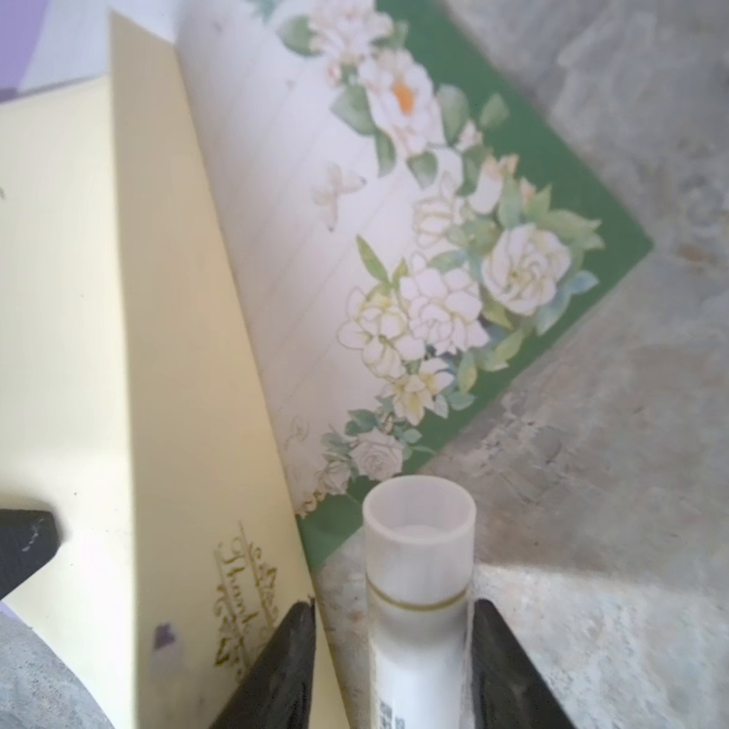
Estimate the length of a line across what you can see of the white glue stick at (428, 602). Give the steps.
Real size ≈ 2.2 cm
Edges: (367, 602), (468, 602)
Size in the image = 468 − 367 = 101 px
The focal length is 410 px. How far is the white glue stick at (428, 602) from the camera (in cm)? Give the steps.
Depth = focal length × real size ÷ size in the image = 410 × 2.2 ÷ 101 = 8.9 cm
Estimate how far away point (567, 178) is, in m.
0.08
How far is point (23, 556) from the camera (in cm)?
12.5
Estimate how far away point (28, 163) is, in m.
0.09
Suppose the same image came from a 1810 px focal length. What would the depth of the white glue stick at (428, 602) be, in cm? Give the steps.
Depth = focal length × real size ÷ size in the image = 1810 × 2.2 ÷ 101 = 39.4 cm
